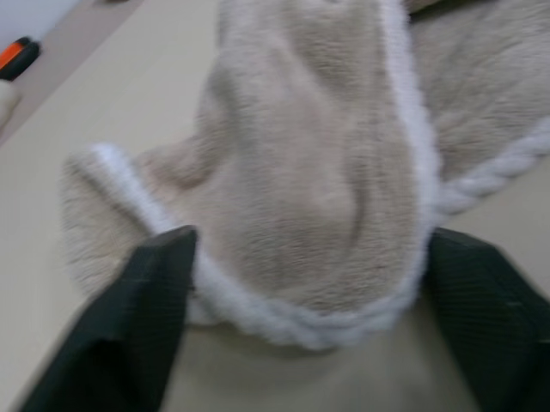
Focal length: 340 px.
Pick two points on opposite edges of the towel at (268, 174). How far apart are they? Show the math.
True size ≈ 14.8 cm
Endpoints: (63, 174), (516, 174)
Size in the image = 516 − 63 = 453 px
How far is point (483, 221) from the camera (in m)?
0.086
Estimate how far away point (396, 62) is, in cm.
10.4
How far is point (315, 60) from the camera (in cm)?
10.7
